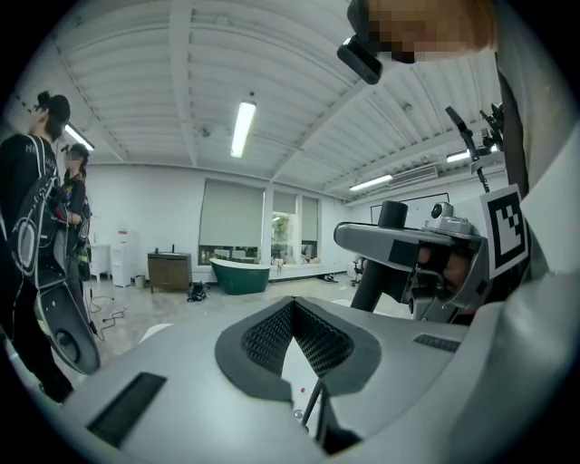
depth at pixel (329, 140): 7.1 feet.
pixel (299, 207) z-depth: 13.2 feet.
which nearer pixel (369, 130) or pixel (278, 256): Pixel (369, 130).
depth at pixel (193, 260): 8.8 feet.
